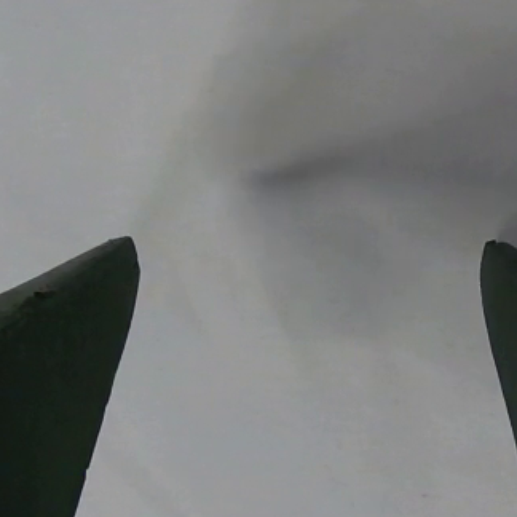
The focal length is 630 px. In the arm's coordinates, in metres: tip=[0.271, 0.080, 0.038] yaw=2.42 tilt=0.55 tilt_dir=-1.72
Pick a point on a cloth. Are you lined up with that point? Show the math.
Cloth: at (318, 47)
Going straight down, the gripper lands at: (337, 214)
Error right in the picture ≈ -0.005 m
Error up in the picture ≈ 0.045 m
Picture right, in the arm's axes = (cos(yaw), sin(yaw)) = (cos(2.42), sin(2.42)) = (-0.751, 0.661)
Picture up, in the arm's axes = (-sin(yaw), cos(yaw)) = (-0.661, -0.751)
Move = error right × picture right + error up × picture up = -0.005 × (-0.751, 0.661) + 0.045 × (-0.661, -0.751) = (-0.026, -0.037) m
Target = tip + move = (0.271, 0.080) + (-0.026, -0.037) = (0.245, 0.043) m
Length of the move = √((-0.026)² + (-0.037)²) = 0.045 m
Lined up (within 0.02 m)? 0.045 ≥ 0.02, so no
